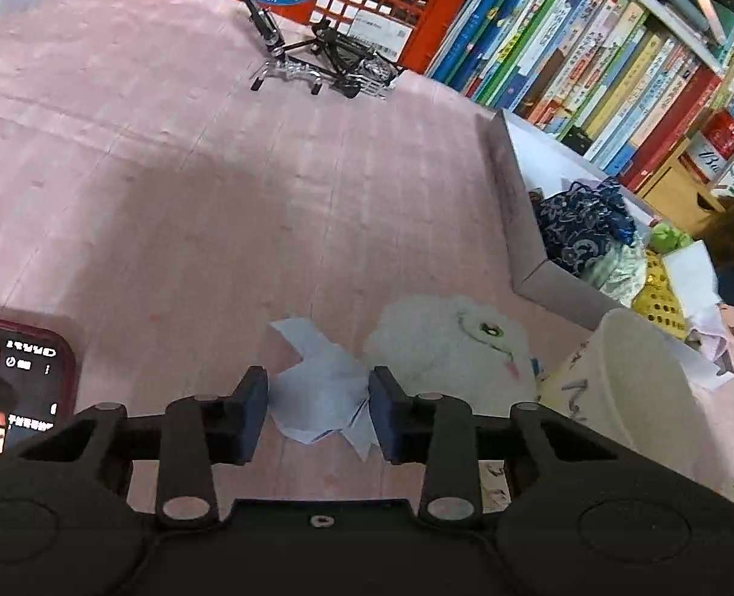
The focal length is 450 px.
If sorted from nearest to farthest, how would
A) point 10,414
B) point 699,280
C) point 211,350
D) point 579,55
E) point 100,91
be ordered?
1. point 10,414
2. point 211,350
3. point 100,91
4. point 699,280
5. point 579,55

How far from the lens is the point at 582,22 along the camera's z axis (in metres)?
0.42

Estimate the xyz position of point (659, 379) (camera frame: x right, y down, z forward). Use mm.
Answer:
(136, 40, 175)

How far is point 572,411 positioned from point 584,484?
102mm

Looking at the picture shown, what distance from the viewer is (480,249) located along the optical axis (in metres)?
0.31

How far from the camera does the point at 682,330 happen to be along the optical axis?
1.085 feet

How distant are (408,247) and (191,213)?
129mm

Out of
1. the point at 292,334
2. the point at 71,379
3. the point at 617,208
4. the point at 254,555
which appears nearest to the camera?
the point at 254,555

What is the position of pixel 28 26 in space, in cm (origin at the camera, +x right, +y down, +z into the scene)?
(-27.4, -22.2, 24.1)

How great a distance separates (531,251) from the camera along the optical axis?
0.936ft

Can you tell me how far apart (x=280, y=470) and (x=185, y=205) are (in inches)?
5.55

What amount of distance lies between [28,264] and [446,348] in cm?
18.9

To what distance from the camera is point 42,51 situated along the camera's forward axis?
0.23 m

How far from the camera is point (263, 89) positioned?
312 mm

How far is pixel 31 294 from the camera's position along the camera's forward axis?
0.510 feet

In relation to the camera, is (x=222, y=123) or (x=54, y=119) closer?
(x=54, y=119)

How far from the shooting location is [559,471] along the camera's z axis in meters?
0.07

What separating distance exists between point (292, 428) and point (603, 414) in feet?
0.38

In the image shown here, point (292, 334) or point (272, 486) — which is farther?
point (292, 334)

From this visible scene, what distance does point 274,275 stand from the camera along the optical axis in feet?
0.72

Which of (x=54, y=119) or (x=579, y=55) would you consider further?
(x=579, y=55)

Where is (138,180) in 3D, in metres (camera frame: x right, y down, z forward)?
(-0.122, -0.062, 0.214)

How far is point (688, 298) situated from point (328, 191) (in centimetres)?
33.4
